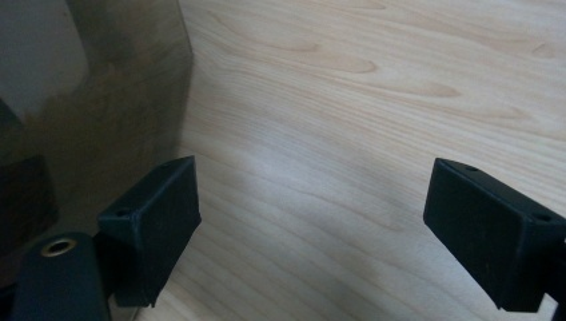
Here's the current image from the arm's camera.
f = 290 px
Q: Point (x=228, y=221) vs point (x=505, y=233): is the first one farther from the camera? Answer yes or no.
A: Yes.
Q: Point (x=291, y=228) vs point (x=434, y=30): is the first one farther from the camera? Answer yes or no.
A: No.
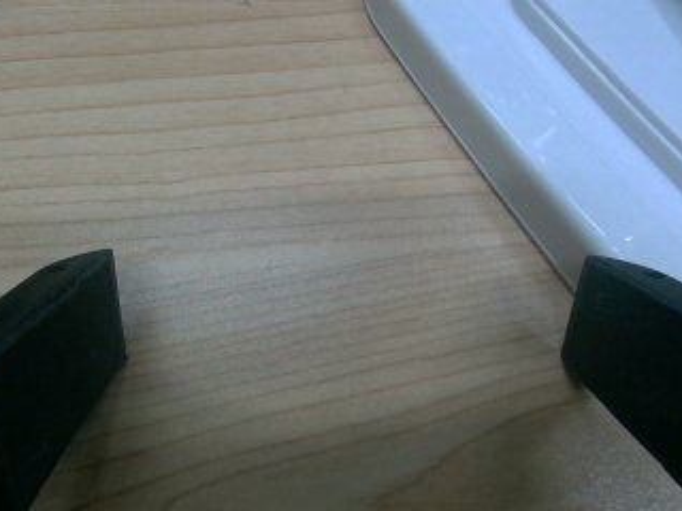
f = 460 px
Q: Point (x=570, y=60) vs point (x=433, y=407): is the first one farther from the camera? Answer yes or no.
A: Yes.
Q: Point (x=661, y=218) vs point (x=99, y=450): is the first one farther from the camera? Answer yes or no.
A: Yes.
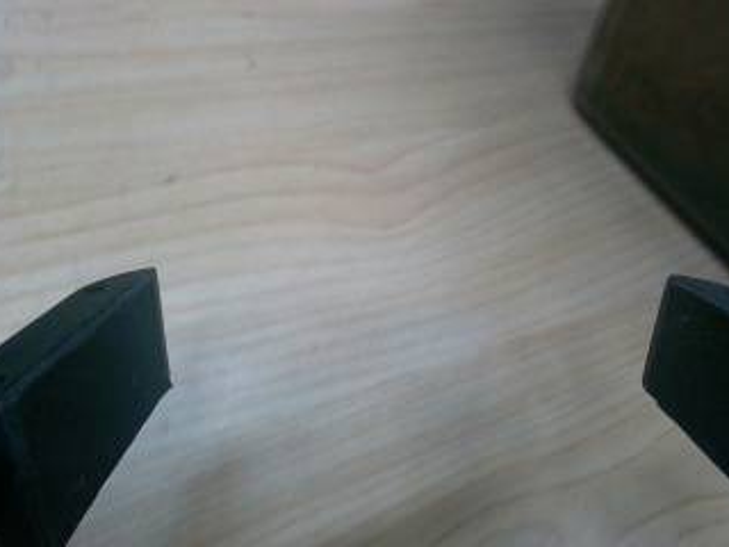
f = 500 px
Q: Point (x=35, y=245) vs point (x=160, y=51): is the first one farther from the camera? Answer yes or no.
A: No.
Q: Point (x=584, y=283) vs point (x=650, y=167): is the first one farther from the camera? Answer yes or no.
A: No.
